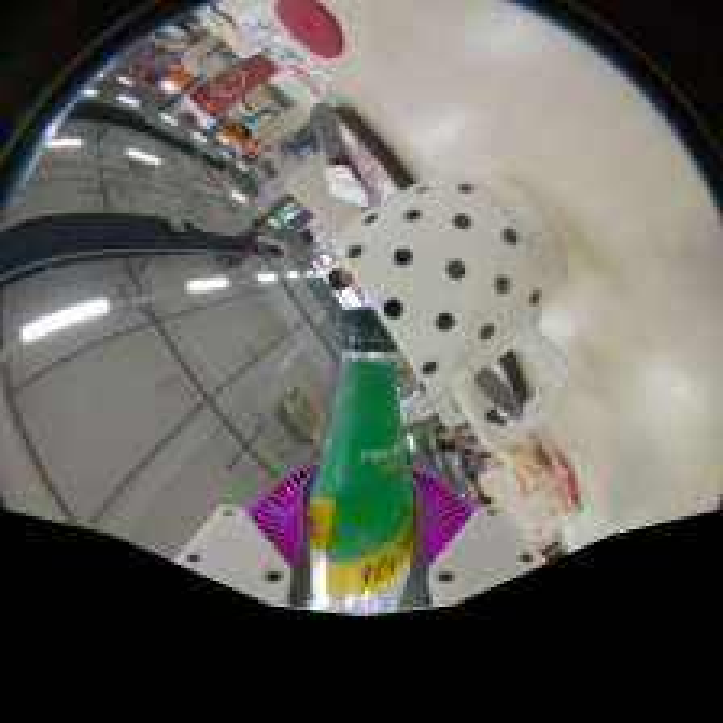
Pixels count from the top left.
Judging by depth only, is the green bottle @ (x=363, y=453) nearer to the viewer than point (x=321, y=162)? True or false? True.
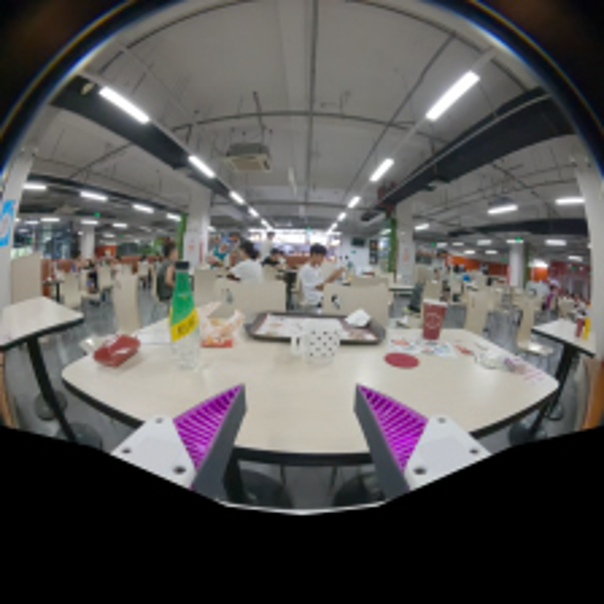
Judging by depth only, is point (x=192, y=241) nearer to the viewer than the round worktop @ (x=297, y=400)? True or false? False.
